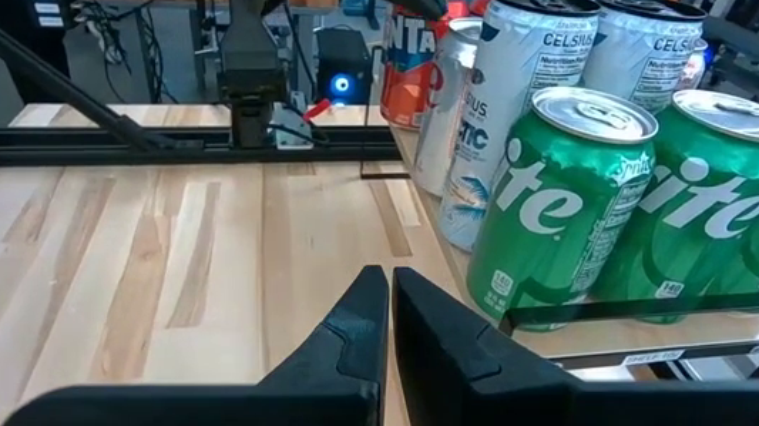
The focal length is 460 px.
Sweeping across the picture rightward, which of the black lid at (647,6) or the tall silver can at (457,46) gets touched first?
the tall silver can

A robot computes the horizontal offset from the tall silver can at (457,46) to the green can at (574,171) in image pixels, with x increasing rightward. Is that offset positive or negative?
positive

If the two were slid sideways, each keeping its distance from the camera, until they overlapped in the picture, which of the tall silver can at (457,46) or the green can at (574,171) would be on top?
the green can

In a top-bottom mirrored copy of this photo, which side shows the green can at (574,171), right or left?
right

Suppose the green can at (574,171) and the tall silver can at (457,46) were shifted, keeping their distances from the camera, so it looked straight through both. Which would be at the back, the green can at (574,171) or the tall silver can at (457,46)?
the tall silver can

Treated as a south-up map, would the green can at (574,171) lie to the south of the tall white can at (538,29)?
no

